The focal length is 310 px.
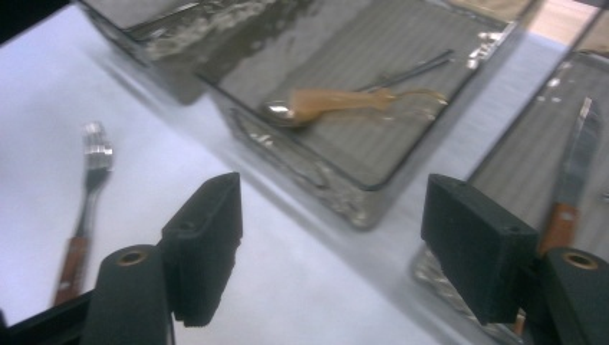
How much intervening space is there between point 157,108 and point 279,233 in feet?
0.592

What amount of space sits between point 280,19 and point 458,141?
17.3 cm

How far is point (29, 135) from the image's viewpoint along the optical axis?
30.6cm

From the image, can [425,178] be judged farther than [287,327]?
Yes

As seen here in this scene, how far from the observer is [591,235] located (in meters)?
0.205

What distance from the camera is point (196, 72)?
21.0 centimetres

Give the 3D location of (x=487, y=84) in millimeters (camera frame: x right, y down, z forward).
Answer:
(160, -77, 270)

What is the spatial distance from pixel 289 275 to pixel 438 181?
0.494 ft

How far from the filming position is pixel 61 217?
258mm

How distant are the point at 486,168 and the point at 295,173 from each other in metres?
0.144

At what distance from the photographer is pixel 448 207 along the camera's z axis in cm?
8.6

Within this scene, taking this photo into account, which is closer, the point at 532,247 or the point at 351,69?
the point at 532,247

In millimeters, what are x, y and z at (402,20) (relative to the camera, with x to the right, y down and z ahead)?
(101, -156, 319)

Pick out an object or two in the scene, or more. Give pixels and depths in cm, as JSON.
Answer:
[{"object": "knife", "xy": [568, 184], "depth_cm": 22.2}, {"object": "spoon", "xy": [338, 101], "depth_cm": 26.0}]

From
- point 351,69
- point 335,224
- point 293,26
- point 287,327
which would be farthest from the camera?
point 351,69

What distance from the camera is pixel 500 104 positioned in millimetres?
261

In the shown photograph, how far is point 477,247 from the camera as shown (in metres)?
0.074

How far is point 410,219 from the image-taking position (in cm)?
22.5
